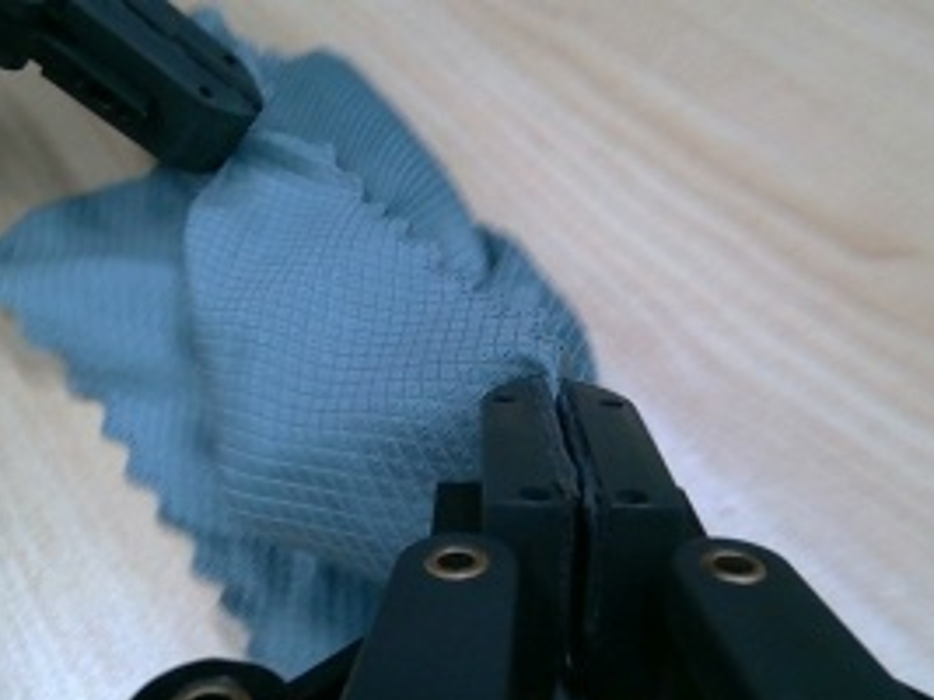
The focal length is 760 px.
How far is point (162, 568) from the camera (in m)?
0.14
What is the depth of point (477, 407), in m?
0.10
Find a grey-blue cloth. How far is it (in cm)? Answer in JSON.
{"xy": [281, 306], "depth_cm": 13.8}
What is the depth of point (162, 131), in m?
0.17
